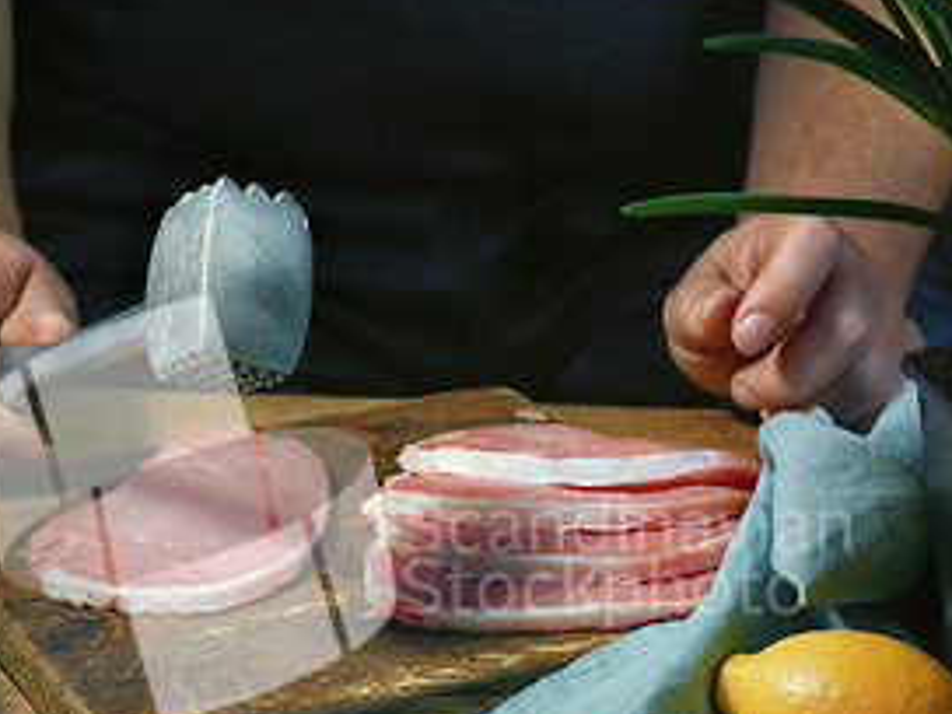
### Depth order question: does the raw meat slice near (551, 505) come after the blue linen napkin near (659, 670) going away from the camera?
Yes.

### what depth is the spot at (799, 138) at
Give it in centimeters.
115.3 cm.

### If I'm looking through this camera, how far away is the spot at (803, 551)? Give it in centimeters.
75.5 cm.

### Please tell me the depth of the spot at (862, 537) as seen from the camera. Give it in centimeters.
75.2 cm.

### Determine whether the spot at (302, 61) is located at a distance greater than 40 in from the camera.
Yes.

